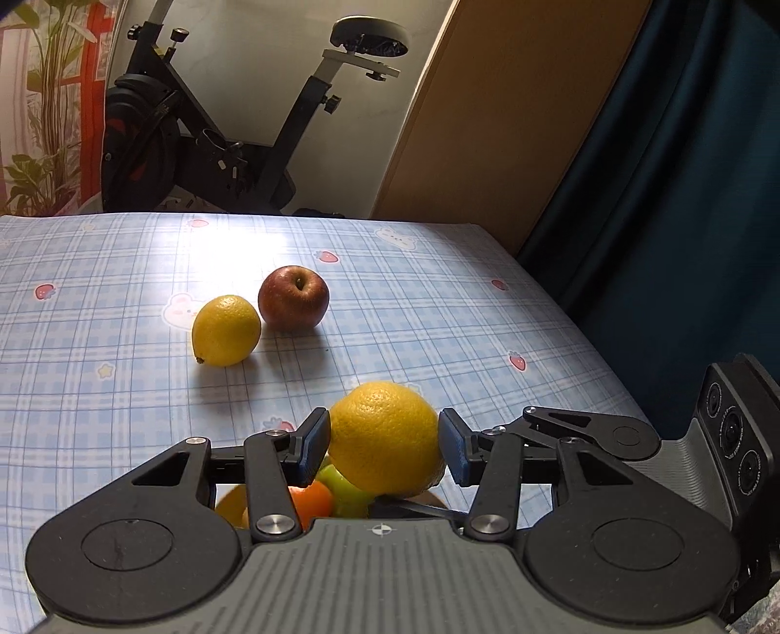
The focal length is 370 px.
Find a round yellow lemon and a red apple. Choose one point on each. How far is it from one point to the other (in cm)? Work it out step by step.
Round yellow lemon: pixel (383, 447), depth ~ 14.9 cm
Red apple: pixel (293, 296), depth ~ 31.4 cm
Offset across the image ~ 11.1 cm
Depth offset = 31.4 - 14.9 = 16.5 cm
Distance = sqrt(offset across the image**2 + depth offset**2) = sqrt(11.1**2 + 16.5**2) = 19.9 cm
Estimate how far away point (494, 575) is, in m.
0.045
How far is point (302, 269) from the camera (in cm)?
33.4
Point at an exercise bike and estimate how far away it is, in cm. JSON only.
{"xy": [147, 152], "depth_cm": 85.7}
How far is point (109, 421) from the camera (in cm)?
22.0
